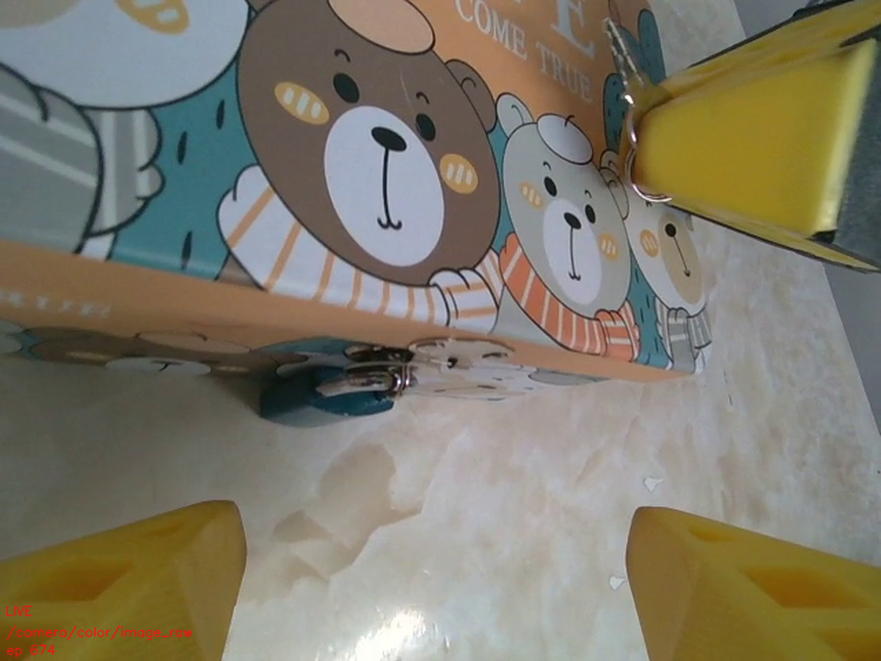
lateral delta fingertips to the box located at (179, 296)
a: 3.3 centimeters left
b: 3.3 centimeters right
a
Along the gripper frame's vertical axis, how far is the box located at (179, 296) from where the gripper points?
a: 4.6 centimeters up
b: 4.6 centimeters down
a
